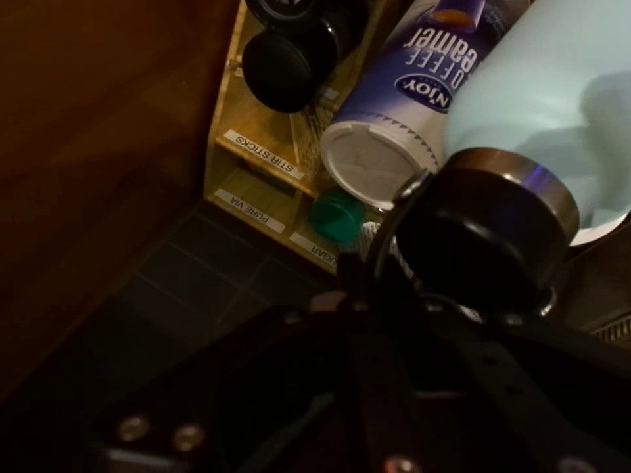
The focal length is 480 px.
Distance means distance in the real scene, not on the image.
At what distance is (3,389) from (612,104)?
0.424 m

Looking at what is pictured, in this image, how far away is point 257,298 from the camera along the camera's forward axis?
49.6cm

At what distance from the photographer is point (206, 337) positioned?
461mm

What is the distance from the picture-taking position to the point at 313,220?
38.3 centimetres

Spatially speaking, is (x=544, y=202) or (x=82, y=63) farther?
(x=82, y=63)

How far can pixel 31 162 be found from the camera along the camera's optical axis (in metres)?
0.262

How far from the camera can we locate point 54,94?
0.828 feet

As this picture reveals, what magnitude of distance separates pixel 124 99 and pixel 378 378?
0.285 metres

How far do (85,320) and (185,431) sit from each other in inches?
15.42

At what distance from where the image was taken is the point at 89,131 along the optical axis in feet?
0.967

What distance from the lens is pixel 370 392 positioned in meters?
0.088

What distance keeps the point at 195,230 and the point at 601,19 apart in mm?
420

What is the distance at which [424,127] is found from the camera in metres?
0.283

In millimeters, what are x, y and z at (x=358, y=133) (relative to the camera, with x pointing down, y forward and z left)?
(-62, 291, -25)

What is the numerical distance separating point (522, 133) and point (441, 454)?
11.5cm

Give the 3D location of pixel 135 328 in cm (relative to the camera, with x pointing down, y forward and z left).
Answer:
(8.7, 44.4, 16.9)

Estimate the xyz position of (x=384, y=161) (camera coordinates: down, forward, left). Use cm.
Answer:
(-4.6, 30.0, -4.2)

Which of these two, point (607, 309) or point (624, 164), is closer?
point (624, 164)

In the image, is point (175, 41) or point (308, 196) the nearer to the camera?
point (175, 41)

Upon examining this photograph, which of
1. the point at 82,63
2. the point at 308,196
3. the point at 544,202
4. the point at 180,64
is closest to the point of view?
the point at 544,202

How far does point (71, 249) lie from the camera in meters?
0.344

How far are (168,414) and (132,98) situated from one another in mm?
283

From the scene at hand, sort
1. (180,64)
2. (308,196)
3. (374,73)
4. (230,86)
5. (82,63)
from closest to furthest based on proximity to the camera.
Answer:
(82,63) < (374,73) < (180,64) < (230,86) < (308,196)
